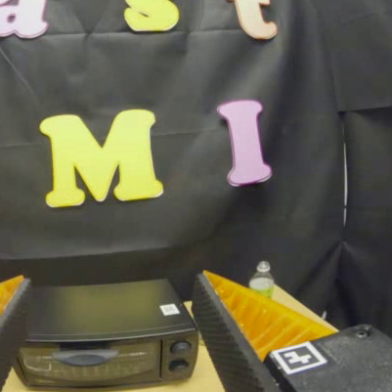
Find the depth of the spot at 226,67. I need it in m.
0.980
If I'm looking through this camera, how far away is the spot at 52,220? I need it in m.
0.823
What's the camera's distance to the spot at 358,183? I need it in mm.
1088
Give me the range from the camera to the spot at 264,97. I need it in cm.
101.3
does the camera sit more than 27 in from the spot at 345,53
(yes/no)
Yes.
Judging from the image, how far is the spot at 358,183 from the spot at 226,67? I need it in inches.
27.2
